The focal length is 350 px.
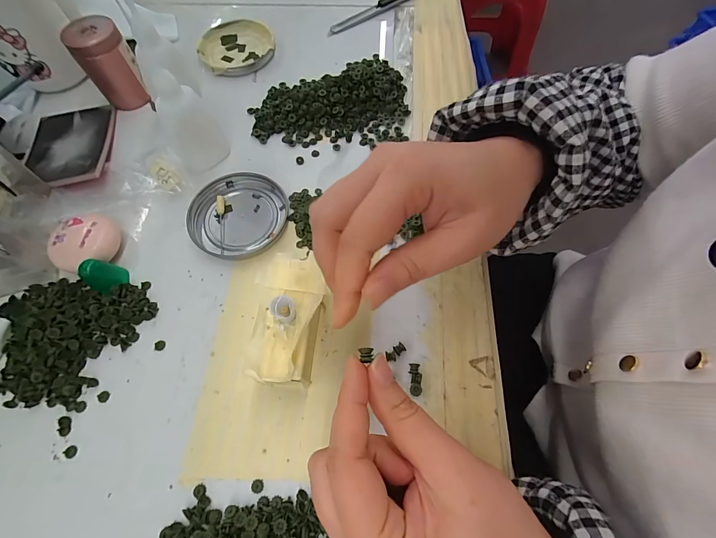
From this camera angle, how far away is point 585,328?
30.9 cm

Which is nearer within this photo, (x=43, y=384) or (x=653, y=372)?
(x=653, y=372)

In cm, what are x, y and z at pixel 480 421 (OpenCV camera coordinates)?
(7.9, 9.7, 22.3)

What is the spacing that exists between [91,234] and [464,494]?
0.29 m

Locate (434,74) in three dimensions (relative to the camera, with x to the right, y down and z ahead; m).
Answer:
(0.077, -0.197, 0.354)

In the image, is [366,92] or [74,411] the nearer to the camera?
[74,411]

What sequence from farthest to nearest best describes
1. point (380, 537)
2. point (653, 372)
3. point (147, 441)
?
point (147, 441) → point (653, 372) → point (380, 537)

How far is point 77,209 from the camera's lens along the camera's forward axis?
28.2 cm

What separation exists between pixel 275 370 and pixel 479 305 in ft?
0.48

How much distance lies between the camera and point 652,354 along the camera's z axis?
199 mm

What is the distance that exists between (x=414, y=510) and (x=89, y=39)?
41.1 centimetres

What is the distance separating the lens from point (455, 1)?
0.41 m

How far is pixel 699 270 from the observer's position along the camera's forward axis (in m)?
0.18

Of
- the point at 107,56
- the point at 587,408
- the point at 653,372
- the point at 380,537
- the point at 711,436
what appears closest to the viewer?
the point at 380,537

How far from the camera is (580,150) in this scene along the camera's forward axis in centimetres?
17.0

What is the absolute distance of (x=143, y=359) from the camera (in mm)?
243

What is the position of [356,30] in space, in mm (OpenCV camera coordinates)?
(-1, -269, 394)

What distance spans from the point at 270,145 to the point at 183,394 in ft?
0.72

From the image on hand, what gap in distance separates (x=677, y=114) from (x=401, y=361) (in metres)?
0.24

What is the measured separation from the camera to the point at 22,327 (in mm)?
242

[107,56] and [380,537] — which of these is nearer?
[380,537]

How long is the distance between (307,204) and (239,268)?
75 mm

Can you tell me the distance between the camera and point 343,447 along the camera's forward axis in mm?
140
